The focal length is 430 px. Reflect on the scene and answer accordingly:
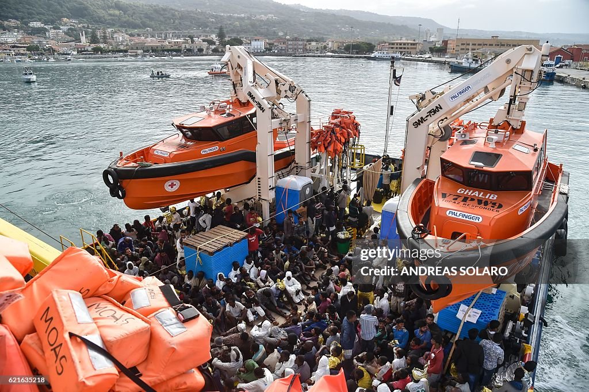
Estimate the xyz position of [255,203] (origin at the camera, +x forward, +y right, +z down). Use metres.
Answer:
(11.40, -1.04, 0.19)

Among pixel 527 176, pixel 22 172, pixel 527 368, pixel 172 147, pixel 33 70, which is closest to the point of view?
pixel 527 368

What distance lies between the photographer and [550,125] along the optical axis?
106ft

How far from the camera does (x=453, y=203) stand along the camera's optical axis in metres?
7.18

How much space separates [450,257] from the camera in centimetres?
624

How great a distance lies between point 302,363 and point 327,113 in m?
30.8

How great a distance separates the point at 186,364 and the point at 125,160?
8.65 metres

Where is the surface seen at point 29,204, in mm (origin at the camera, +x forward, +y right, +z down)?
(18188, -11324, 381)

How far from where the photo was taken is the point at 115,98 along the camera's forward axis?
44.2 meters

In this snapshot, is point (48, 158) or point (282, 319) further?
point (48, 158)

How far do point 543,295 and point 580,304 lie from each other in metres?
2.77

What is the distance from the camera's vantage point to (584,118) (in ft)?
113

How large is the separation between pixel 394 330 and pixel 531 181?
3.45 meters

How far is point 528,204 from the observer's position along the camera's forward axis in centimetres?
714

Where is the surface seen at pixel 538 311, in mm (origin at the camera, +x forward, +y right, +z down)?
(7195, 4130, 1960)

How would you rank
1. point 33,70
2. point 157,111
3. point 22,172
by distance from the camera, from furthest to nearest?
point 33,70 > point 157,111 > point 22,172

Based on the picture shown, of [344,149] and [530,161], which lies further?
[344,149]

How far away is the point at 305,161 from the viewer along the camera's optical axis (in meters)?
12.2

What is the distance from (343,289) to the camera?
705 centimetres

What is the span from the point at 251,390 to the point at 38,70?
8429cm

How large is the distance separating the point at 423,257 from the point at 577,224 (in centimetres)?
1178

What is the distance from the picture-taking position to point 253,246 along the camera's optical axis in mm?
9453

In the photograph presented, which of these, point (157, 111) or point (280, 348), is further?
point (157, 111)
